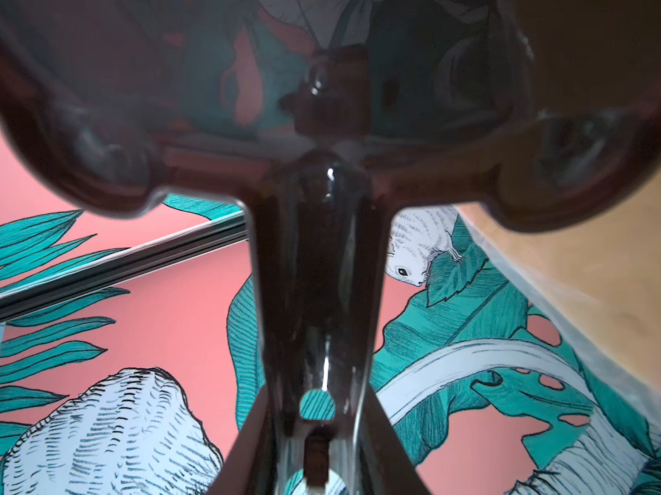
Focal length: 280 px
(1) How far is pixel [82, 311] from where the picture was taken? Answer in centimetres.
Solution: 47.3
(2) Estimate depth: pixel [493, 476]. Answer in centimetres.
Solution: 36.4
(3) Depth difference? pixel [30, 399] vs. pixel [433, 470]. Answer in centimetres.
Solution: 5.8
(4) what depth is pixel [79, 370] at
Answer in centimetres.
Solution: 43.9
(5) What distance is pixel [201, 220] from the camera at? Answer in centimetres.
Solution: 48.2
